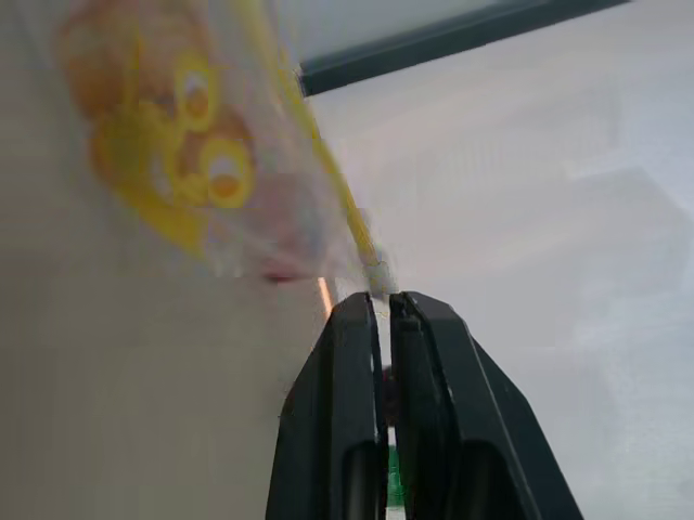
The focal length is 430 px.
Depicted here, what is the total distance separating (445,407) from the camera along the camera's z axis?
64 mm

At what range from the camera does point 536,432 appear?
0.063 metres

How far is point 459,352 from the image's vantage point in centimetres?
7.1

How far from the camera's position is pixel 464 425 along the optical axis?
0.060 meters

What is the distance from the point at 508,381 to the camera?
70 mm

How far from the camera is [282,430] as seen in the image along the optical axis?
65 millimetres

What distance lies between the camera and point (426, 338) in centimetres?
7.6

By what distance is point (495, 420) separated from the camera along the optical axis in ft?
0.202
